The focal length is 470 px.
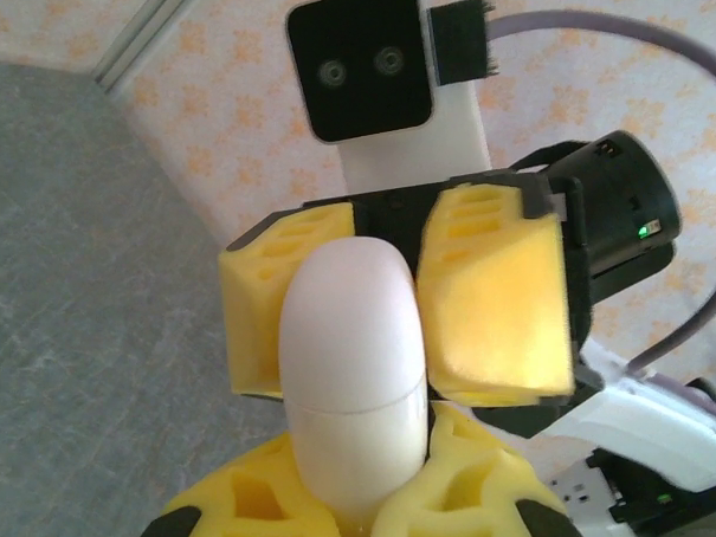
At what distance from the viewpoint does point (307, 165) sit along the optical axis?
736mm

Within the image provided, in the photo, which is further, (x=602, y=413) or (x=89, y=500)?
(x=89, y=500)

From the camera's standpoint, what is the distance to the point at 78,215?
0.551 m

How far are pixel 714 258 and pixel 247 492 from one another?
748 mm

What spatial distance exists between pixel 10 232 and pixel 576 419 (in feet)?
1.763

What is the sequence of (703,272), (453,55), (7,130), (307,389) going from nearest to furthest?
(307,389) → (453,55) → (7,130) → (703,272)

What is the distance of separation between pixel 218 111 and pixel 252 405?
0.463 meters

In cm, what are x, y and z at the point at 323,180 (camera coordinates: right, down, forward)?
(-5.4, -13.9, 73.6)

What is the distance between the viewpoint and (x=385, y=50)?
0.462 feet

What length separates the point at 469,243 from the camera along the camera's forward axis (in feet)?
0.277

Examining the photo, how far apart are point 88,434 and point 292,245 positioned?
421 mm

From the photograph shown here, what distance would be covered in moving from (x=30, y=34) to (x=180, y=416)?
1.770 feet

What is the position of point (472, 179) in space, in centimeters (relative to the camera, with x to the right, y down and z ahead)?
(3.4, -2.7, 14.0)

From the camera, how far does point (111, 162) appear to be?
2.138ft

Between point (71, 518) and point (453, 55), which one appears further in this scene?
point (71, 518)

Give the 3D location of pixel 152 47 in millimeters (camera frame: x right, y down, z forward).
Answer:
(-328, -351, 735)

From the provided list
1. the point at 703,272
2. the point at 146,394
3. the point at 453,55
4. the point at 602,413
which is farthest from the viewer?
the point at 703,272

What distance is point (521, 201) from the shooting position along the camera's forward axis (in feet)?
0.338

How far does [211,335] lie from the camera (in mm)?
618

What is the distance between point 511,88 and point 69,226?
586mm

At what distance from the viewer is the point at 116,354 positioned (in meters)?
0.488

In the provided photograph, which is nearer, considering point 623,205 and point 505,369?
point 505,369

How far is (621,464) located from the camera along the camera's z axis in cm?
41.1
